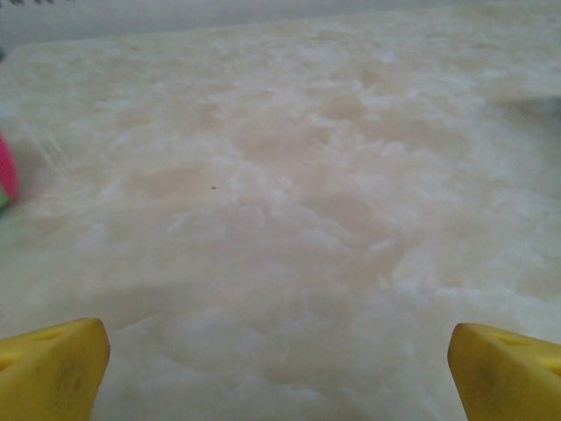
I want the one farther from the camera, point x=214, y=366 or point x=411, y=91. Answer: Point x=411, y=91
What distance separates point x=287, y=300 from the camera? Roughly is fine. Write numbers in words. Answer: Seventeen centimetres
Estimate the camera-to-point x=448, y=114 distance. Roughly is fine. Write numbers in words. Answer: Twenty-six centimetres
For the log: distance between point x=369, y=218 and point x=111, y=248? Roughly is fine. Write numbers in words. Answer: Fifteen centimetres
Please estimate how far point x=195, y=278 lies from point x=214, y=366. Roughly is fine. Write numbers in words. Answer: Five centimetres
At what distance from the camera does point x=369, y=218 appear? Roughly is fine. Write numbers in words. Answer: Twenty centimetres
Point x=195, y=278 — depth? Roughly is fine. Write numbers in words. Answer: Eighteen centimetres
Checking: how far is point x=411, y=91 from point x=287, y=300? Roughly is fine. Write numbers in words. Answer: Twenty-two centimetres
